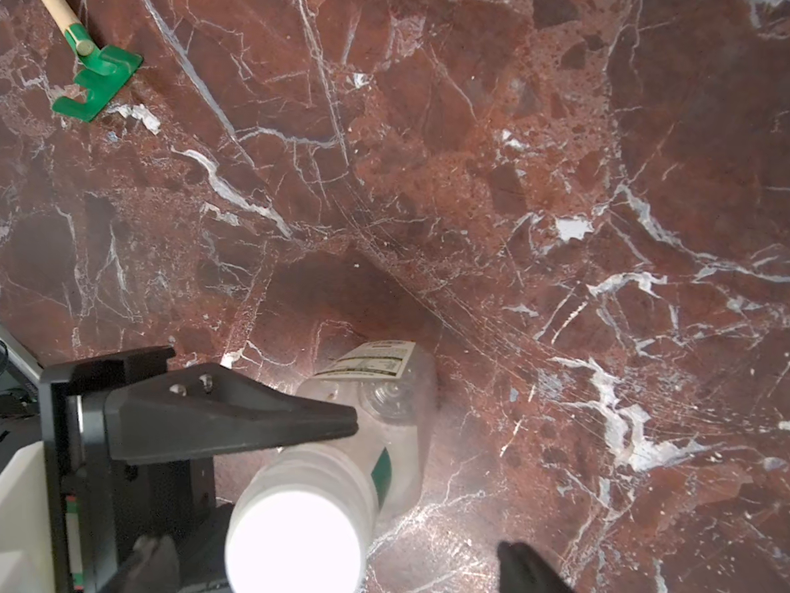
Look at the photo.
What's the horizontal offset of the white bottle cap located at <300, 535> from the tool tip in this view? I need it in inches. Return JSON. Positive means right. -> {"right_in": -0.4}
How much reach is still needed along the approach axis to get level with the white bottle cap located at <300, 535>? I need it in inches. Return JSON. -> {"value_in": 0.8}
